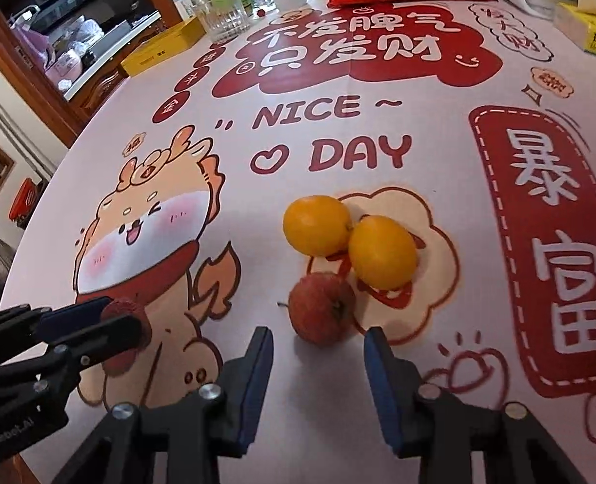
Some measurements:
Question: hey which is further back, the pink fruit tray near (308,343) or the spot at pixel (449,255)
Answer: Can't see any pink fruit tray

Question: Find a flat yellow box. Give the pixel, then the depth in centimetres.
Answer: (161,51), 47.7 centimetres

